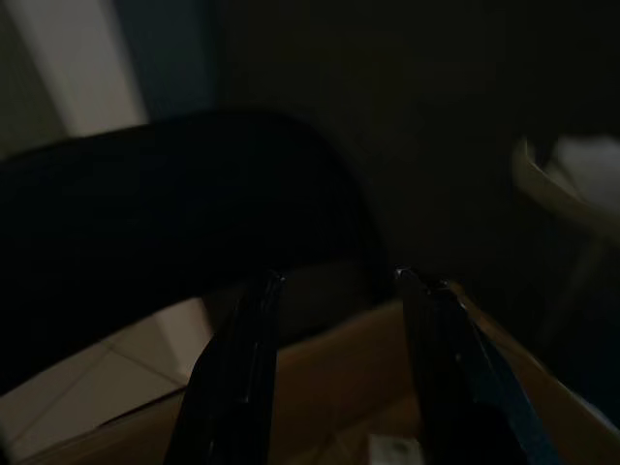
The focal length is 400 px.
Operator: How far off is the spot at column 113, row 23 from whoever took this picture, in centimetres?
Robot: 39.5 centimetres.
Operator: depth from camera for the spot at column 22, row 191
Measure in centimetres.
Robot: Around 34.1 centimetres.
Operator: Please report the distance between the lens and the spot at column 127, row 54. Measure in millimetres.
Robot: Roughly 411 millimetres.
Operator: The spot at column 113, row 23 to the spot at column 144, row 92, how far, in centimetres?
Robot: Around 7.0 centimetres, point to point.
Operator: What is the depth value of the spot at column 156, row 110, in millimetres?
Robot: Around 449 millimetres.
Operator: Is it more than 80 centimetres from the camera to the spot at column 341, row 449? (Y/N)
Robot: N
